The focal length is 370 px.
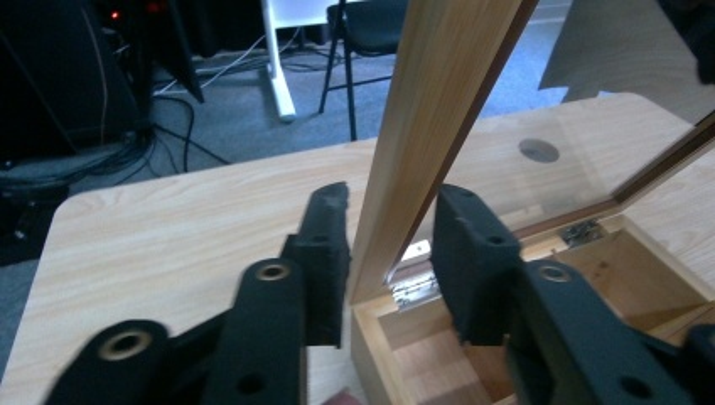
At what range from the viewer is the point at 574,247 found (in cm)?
26.4

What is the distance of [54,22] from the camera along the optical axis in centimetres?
97.3

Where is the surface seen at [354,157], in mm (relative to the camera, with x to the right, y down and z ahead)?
(-3, -55, 445)

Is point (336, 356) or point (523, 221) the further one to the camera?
point (336, 356)

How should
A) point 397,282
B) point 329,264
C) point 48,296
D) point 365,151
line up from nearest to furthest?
point 329,264 < point 397,282 < point 48,296 < point 365,151

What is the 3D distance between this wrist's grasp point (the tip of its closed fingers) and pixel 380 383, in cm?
13.0

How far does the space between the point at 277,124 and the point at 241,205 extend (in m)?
1.223

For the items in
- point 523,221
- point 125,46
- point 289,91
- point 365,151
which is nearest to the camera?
point 523,221

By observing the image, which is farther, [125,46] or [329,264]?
[125,46]

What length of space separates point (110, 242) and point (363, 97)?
148.0cm

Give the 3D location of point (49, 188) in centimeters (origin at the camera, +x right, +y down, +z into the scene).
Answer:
(-99.2, -4.8, 116.9)

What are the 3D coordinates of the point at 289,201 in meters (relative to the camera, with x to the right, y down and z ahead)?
(-0.073, -0.001, 0.391)

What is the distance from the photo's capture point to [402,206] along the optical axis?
0.441 ft

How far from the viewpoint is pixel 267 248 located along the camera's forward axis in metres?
0.346

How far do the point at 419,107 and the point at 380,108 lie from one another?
62.68 inches

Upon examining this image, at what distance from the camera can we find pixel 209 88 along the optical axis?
1733 mm

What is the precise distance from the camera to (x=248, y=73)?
1840 mm

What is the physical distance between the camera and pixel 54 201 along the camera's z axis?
1.189 metres

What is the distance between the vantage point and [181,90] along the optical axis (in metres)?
1.705

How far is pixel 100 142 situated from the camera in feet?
4.236

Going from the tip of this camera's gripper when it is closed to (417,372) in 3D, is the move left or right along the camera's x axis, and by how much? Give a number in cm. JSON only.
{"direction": "right", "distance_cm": 3.4}

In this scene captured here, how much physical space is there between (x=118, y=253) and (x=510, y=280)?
367 millimetres

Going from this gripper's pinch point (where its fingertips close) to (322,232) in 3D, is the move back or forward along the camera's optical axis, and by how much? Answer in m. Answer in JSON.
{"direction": "back", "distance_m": 0.031}

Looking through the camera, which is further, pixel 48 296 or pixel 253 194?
pixel 253 194

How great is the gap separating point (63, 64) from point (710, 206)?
1.456m

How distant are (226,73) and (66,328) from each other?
5.806 feet

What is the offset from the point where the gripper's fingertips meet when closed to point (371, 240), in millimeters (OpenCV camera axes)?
(-3, 9, 50)
